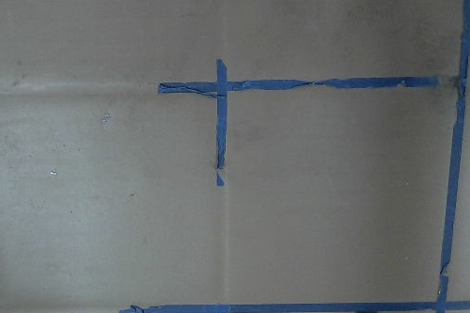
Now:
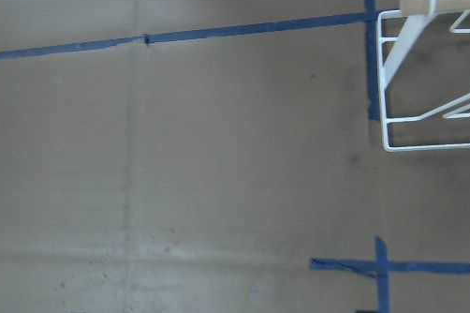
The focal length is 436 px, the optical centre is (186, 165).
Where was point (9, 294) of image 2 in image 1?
out of view
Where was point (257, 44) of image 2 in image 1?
out of view
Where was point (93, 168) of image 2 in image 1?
out of view
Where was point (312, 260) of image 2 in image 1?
[160, 85]
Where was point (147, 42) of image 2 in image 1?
out of view
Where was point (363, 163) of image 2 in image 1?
out of view
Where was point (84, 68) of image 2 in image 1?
out of view
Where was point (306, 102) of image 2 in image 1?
out of view
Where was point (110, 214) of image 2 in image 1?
out of view
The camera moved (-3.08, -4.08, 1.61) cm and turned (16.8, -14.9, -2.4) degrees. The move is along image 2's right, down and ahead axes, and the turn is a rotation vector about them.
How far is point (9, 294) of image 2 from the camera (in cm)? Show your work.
Same point in image 1: out of view, so can't triangulate
Depth: about 50.2 cm
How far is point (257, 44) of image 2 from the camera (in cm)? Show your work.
Same point in image 1: out of view, so can't triangulate
Depth: about 45.4 cm
